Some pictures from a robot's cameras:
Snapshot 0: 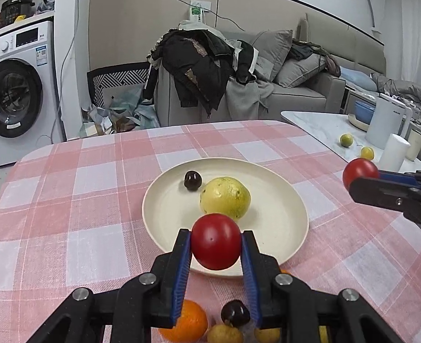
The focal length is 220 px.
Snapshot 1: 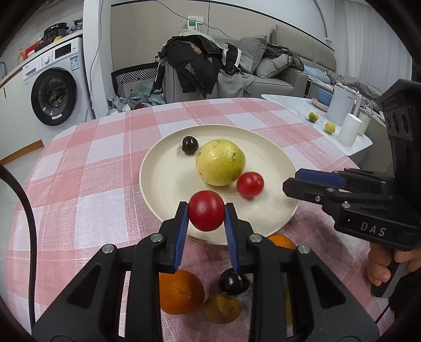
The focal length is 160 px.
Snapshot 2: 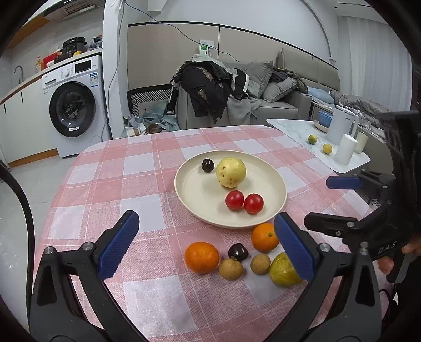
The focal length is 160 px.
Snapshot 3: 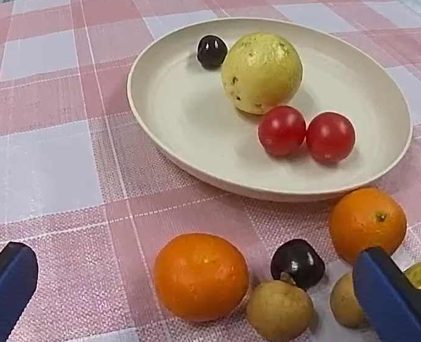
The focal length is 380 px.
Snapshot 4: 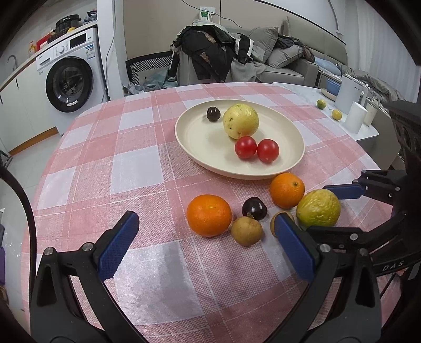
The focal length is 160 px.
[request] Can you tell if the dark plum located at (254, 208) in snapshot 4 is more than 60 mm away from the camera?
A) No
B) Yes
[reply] B) Yes
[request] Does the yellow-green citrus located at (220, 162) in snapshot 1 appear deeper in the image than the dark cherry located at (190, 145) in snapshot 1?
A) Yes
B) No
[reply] B) No
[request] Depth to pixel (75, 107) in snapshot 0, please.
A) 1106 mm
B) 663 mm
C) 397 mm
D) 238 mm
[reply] A) 1106 mm
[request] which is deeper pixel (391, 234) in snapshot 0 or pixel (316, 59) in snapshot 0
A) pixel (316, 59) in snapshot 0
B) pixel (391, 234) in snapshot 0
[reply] A) pixel (316, 59) in snapshot 0
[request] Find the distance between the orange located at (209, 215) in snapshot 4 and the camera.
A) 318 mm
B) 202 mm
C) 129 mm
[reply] C) 129 mm
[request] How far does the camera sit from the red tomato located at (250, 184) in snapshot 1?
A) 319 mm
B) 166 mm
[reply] B) 166 mm
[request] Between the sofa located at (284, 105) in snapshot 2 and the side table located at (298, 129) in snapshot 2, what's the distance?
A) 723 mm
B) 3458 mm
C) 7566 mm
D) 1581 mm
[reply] A) 723 mm
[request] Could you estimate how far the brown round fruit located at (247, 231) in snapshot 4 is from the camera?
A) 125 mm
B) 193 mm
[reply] A) 125 mm
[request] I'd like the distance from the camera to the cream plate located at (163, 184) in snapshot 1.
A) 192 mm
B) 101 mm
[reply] A) 192 mm
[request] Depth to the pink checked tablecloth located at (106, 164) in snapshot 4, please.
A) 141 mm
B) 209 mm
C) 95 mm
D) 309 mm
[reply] B) 209 mm
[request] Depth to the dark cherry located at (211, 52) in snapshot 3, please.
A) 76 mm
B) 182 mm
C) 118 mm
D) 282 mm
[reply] D) 282 mm
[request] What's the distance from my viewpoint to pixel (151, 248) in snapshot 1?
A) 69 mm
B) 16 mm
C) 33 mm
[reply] A) 69 mm
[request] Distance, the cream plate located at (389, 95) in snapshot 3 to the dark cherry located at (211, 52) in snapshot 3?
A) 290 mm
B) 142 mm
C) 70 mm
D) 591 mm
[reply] B) 142 mm
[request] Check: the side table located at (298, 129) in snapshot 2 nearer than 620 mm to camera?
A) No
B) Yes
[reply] A) No
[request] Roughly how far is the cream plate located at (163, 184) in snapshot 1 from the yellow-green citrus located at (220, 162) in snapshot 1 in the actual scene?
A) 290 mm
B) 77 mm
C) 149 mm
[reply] B) 77 mm
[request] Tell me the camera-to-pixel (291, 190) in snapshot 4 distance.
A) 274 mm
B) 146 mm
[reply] B) 146 mm
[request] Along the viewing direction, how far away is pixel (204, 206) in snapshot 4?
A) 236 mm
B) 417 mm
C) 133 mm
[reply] C) 133 mm
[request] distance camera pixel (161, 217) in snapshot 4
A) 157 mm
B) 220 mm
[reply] A) 157 mm
